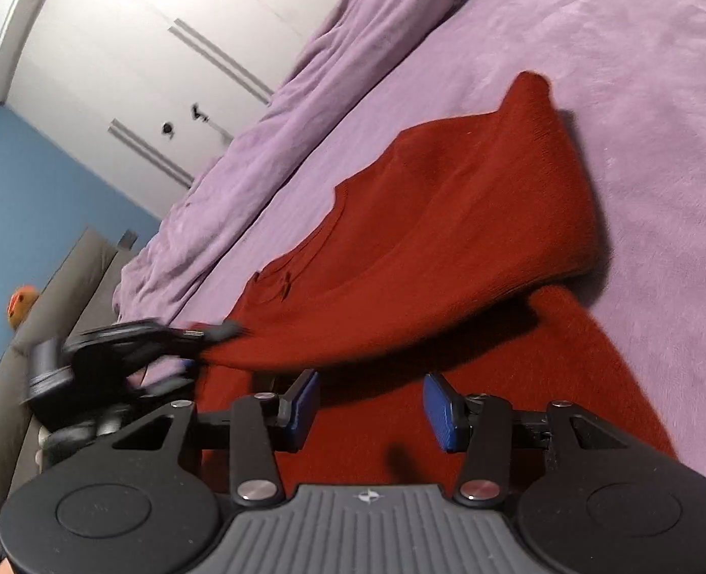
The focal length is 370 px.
> Let me know the depth of the pillows near (364,12).
Approx. 65.1cm.
> Let me know the depth of the purple bed cover near (642,74).
Approx. 16.9cm.
> Let me know the depth of point (410,112).
Approx. 44.2cm.
> Let me know the depth of point (174,37).
Approx. 171.1cm.
> Let me know the depth of point (578,189).
Approx. 15.7cm.
> Let me know the depth of point (679,143).
Approx. 13.0cm.
